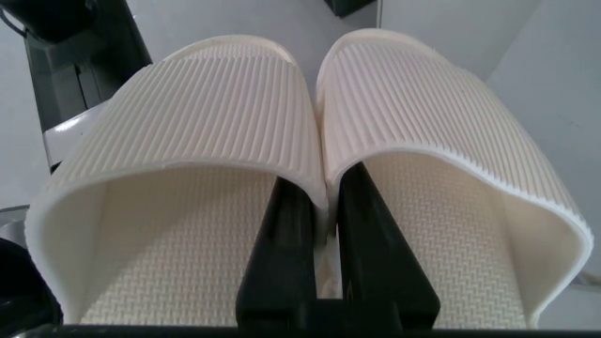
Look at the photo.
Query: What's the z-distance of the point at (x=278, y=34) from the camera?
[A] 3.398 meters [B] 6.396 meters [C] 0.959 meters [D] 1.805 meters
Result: [C] 0.959 meters
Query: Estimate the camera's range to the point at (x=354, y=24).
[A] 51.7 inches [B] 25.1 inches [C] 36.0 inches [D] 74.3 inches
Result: [C] 36.0 inches
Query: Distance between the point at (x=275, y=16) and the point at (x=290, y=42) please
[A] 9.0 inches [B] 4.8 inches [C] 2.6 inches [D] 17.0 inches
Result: [B] 4.8 inches
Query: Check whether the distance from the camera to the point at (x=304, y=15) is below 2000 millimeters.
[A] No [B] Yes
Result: [B] Yes
